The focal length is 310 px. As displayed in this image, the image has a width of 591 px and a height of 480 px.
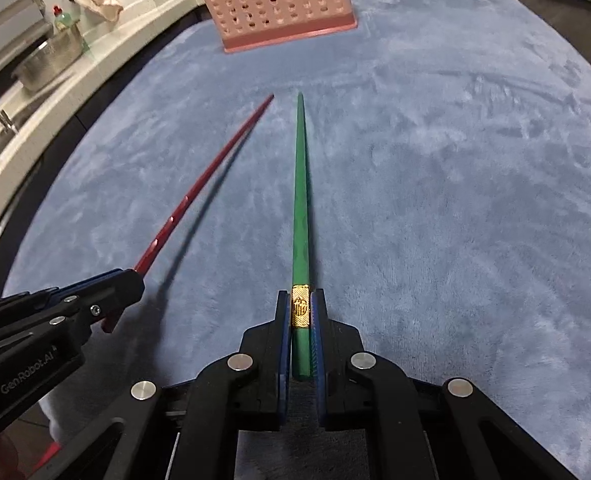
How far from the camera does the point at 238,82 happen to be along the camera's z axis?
0.305 m

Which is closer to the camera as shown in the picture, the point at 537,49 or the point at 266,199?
the point at 266,199

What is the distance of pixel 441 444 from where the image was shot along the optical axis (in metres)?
0.058

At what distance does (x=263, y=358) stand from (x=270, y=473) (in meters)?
0.080

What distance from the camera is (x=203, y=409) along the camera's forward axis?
6.0 centimetres

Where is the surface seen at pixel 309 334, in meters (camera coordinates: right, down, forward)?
(0.005, 0.037, 0.118)

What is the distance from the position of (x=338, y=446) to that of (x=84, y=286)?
0.140 meters

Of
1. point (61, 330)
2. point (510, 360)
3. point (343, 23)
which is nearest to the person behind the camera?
point (61, 330)

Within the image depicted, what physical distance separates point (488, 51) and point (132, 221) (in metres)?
0.384

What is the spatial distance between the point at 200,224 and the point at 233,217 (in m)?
0.025

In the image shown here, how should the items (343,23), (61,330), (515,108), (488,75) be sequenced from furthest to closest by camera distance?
1. (343,23)
2. (488,75)
3. (515,108)
4. (61,330)

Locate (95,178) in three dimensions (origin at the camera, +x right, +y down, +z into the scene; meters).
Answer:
(-0.221, -0.066, 0.290)

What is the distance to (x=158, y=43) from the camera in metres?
0.560

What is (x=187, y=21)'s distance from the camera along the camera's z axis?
2.103ft

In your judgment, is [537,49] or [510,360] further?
[537,49]

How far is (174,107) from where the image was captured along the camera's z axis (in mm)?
319

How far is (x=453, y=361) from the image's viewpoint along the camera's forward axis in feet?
0.395

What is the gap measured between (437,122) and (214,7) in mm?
319

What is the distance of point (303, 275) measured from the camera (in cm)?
13.6

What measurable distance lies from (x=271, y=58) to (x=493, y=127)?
25.8cm

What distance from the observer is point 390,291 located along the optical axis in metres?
0.148

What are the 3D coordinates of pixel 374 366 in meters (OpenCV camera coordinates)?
(0.020, 0.033, 0.075)
